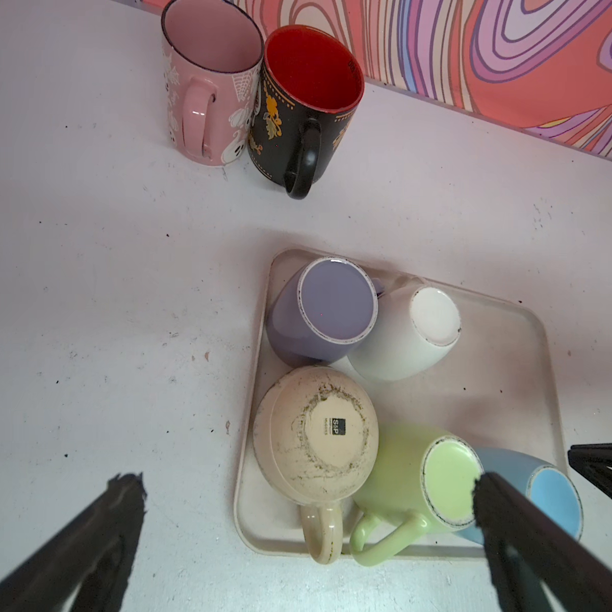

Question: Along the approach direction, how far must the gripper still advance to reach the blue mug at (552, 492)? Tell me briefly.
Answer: 12 cm along the approach axis.

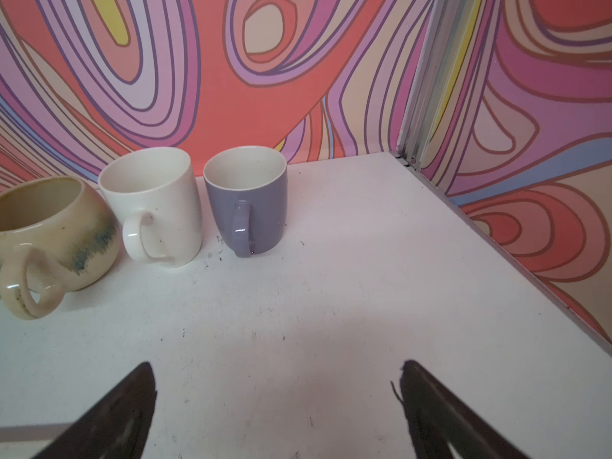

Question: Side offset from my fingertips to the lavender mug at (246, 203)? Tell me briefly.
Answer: 2 cm to the left.

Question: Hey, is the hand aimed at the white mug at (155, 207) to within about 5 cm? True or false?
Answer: false

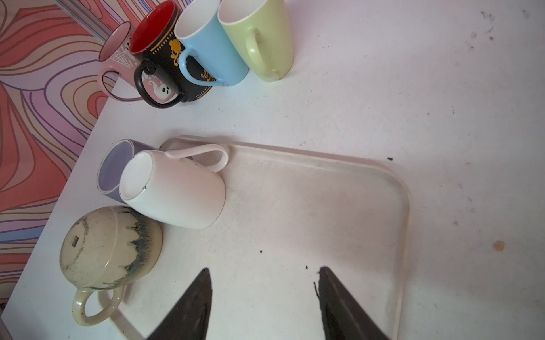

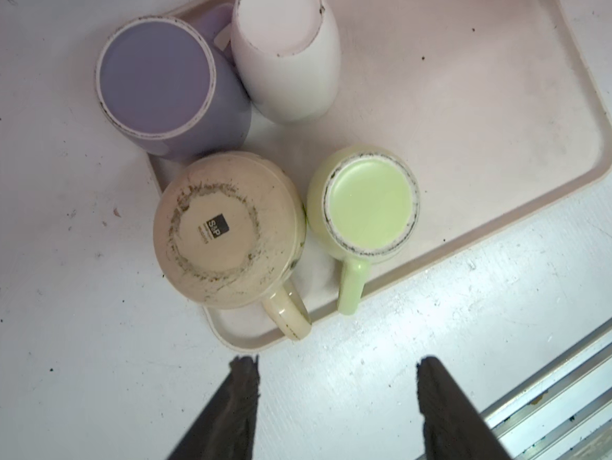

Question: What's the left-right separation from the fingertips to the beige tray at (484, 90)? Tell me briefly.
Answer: 14 cm to the right or so.

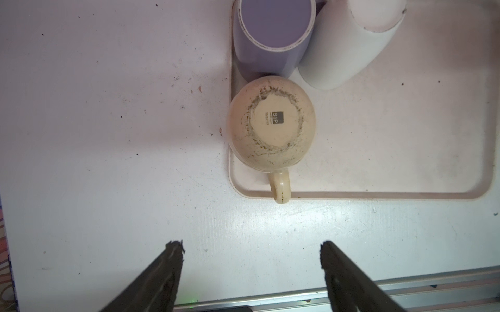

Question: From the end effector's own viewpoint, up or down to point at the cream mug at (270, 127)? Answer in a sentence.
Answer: Head up to aim at the cream mug at (270, 127).

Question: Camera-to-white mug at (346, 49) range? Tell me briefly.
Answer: Looks like 17 cm.

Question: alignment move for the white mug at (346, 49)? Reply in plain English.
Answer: Needs 9 cm to the right and 10 cm up to point at the white mug at (346, 49).

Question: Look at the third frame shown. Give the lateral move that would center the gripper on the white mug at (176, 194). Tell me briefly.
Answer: Estimate: 9 cm to the left.

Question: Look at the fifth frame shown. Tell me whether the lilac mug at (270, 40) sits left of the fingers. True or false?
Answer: false

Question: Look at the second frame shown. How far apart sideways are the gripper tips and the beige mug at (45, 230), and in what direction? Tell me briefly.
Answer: About 18 cm to the left, I think.

